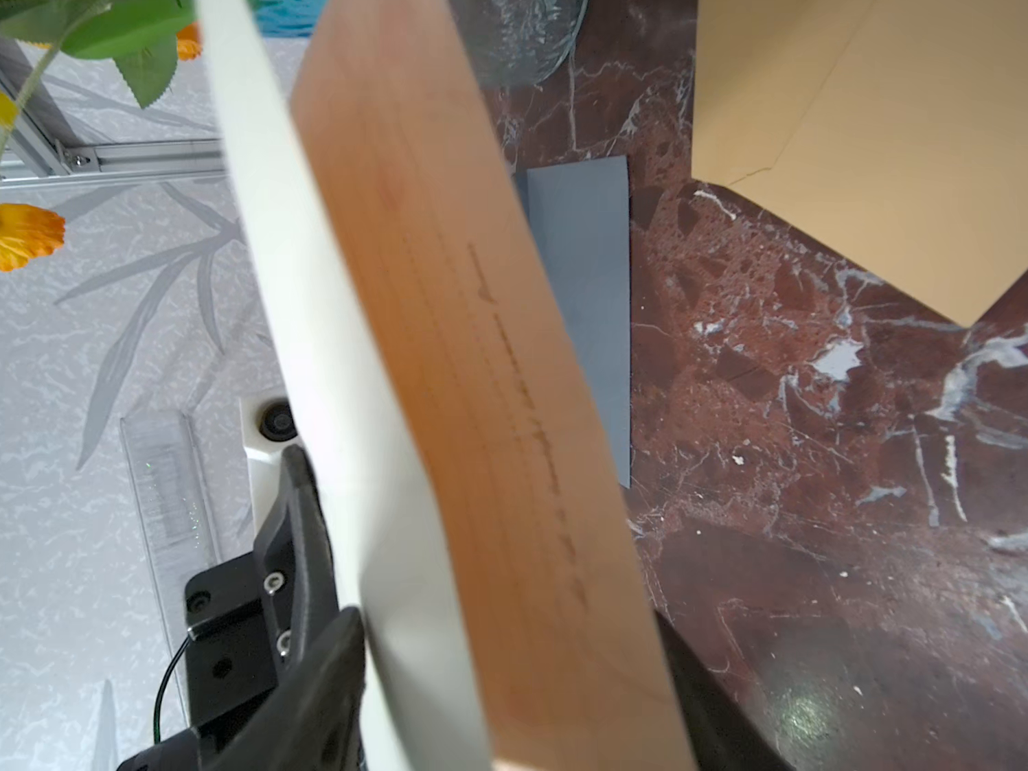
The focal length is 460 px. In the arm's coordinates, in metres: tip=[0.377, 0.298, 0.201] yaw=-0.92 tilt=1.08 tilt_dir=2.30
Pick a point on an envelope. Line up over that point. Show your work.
Envelope: at (922, 125)
Going straight down, the gripper lands at: (949, 379)
Error right in the image ≈ -0.040 m
Error up in the image ≈ 0.077 m
Image right, in the arm's axes = (cos(yaw), sin(yaw)) = (cos(-0.92), sin(-0.92)) = (0.606, -0.796)
Image up, in the arm's axes = (-sin(yaw), cos(yaw)) = (0.796, 0.606)
Move = error right · image right + error up · image up = -0.040 · (0.606, -0.796) + 0.077 · (0.796, 0.606) = (0.037, 0.079) m
Goal = tip + move = (0.377, 0.298) + (0.037, 0.079) = (0.414, 0.377) m
Length of the move = √(0.037² + 0.079²) = 0.087 m
Lined up already (within 0.02 m)? 0.087 ≥ 0.02, so no
